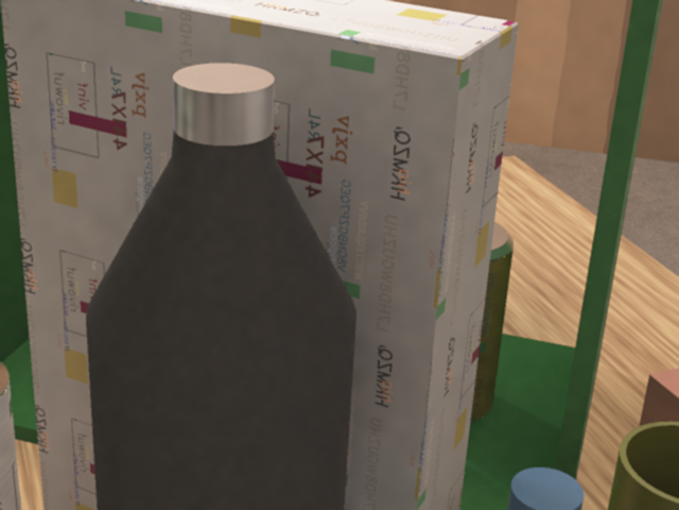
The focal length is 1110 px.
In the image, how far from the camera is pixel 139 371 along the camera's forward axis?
1.080 feet

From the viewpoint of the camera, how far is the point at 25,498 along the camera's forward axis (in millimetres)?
631

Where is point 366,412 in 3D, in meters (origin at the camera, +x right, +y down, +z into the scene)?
(0.010, 0.060, 0.422)

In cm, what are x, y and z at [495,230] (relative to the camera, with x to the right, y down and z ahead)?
(9.5, -1.5, 67.4)

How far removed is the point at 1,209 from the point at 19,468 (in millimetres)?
165

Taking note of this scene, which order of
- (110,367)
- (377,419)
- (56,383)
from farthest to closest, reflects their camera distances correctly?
(56,383)
(377,419)
(110,367)

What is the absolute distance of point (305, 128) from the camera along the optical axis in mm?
387

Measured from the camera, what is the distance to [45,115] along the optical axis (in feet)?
1.444

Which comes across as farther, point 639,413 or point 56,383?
point 639,413

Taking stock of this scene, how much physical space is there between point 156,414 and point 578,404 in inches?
11.10

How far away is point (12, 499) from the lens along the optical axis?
543 millimetres

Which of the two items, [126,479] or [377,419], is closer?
[126,479]

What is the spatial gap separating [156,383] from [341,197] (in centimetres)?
10.1

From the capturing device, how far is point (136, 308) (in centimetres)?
33.2

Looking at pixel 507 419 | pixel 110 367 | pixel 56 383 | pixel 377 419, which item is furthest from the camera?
pixel 507 419

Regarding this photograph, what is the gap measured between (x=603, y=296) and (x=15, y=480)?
29.9cm

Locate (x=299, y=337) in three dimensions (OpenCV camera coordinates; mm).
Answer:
(-12, 25, 334)

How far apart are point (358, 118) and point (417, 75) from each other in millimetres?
28

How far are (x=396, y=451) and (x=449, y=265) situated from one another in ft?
0.262

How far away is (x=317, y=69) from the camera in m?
0.376

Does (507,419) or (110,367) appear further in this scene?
(507,419)

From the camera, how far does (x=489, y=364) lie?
684 mm

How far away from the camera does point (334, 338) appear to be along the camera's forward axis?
34.4cm
